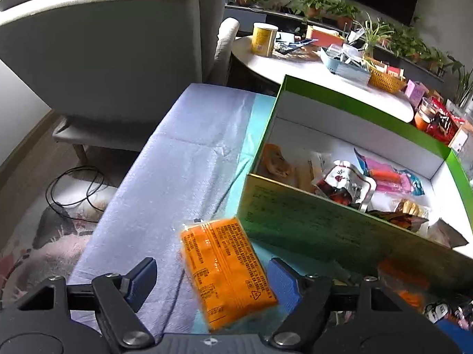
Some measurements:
Toward which side of the frame must the grey armchair at (108, 47) be moved to get to the orange pack at (229, 279)? Say left or right. Right
Does the orange pack at (229, 279) measure less than 86 millimeters in width? Yes
The grey armchair at (108, 47) is fixed in place. Closer to the camera or farther from it: which way does the orange pack at (229, 279) have to go to reach it? Farther
On screen, relative to the grey armchair at (108, 47), is the orange pack at (229, 279) up or down? Down
